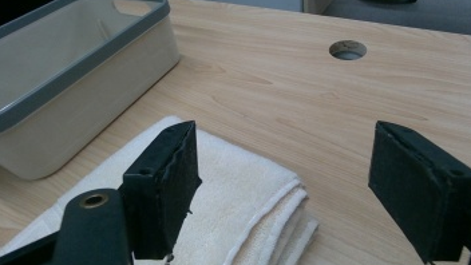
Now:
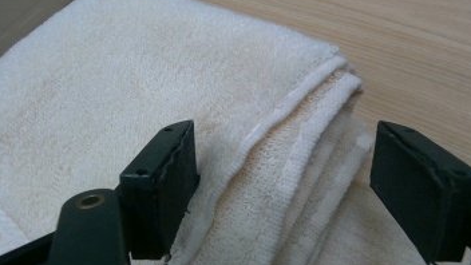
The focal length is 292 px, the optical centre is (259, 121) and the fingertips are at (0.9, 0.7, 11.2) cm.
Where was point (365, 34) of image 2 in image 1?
[320, 152]
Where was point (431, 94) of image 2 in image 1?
[356, 194]
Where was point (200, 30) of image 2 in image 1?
[223, 160]
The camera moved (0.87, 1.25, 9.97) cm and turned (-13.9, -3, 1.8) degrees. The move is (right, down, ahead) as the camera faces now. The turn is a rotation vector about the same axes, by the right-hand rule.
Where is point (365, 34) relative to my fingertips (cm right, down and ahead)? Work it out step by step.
Same point in image 1: (320, 152)
Lens distortion: small
With the camera's turn undone = (320, 152) rotated by (13.9, 3, -1.8) degrees = (336, 79)
Parallax in y = 79 - 34 = 45 px
Pixels from centre = 79 - 121 = -42 px
Depth = (focal length * move down - pixels from centre * move ahead) / parallax = (292 * 1.25 - (-42) * 9.97) / 45 = (365 - (-418.74)) / 45 = 783.74 / 45 = 17.4 cm
Right of the camera = (x - centre x) * depth / focal length = (365 - 259) * 17.4 / 292 = 6.3 cm
Down from the camera = (y - centre y) * depth / focal length = (34 - 121) * 17.4 / 292 = -5.2 cm
From the fingertips = (right, down, depth) - fingertips = (6.3, -5.2, 17.4) - (0.9, 0.7, 11.2) = (5.4, -5.9, 6.2) cm
Would closing now pinch that exact spot? no
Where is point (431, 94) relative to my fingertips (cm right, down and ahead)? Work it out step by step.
Same point in image 1: (356, 194)
Lens distortion: small
With the camera's turn undone = (356, 194) rotated by (13.9, 3, -1.8) degrees = (371, 119)
Parallax in x = 371 - 431 = -60 px
Pixels from centre = 371 - 259 = 112 px
Depth = (focal length * move right - pixels from centre * move ahead) / parallax = (292 * 0.87 - 112 * 9.97) / (-60) = (254.04 - 1116.64) / (-60) = -862.6 / (-60) = 14.4 cm
Right of the camera = (x - centre x) * depth / focal length = (431 - 259) * 14.4 / 292 = 8.5 cm
Down from the camera = (y - centre y) * depth / focal length = (94 - 121) * 14.4 / 292 = -1.3 cm
From the fingertips = (right, down, depth) - fingertips = (8.5, -1.3, 14.4) - (0.9, 0.7, 11.2) = (7.6, -2.0, 3.2) cm
Would closing now pinch that exact spot? no
